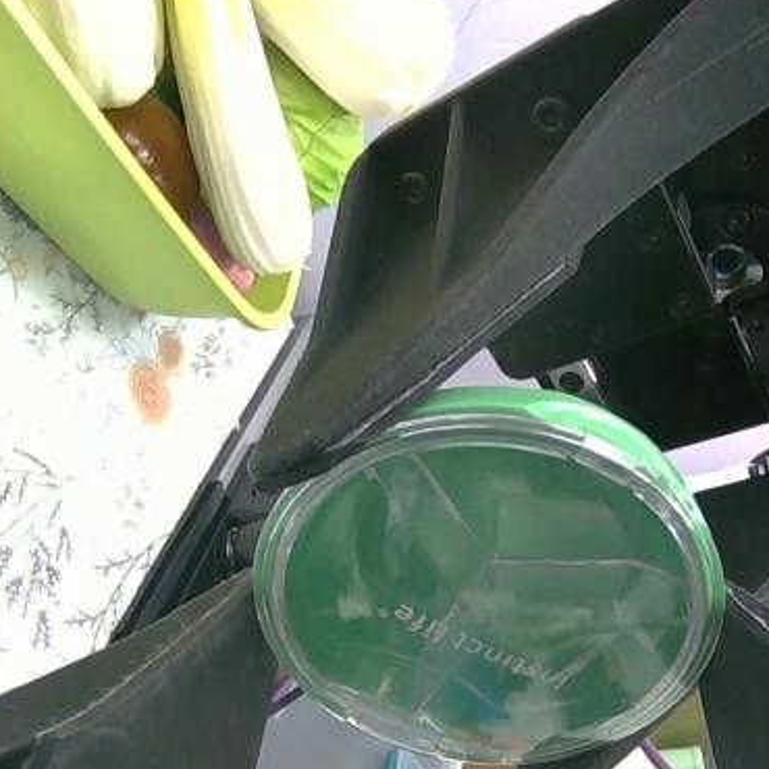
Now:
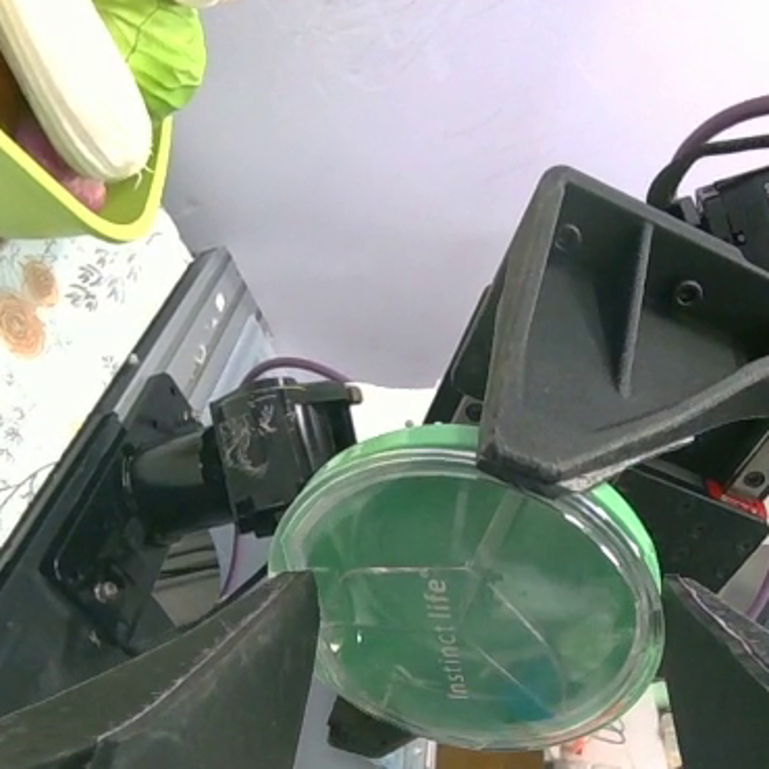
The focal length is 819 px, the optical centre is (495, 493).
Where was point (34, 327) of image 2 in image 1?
[162, 397]
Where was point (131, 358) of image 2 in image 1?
[237, 426]
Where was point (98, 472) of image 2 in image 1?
[203, 542]
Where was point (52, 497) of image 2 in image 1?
[162, 567]
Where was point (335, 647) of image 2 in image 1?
moved
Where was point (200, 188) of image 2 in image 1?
hidden
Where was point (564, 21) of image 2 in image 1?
hidden
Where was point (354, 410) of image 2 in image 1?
hidden
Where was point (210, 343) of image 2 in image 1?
hidden
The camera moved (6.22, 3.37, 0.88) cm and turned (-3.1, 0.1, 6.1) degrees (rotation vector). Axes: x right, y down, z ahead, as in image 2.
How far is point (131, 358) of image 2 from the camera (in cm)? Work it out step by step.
In image 1: (237, 426)
Lens distortion: small
Corrected for the turn = (237, 426) rotated by (3.1, -0.1, -6.1) degrees = (226, 409)
Shift in x = 226 - 131 = 95 px
Pixels from centre = 226 - 495 = -269 px
Depth = (focal length * move right - pixels from centre * move ahead) / shift = (819 * 6.22 - (-269) * 0.88) / 95 = (5094.18 - (-236.72)) / 95 = 5330.9 / 95 = 56.1 cm
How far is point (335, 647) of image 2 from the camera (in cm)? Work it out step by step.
In image 1: it moved, so can't triangulate
Estimated depth: about 15.5 cm
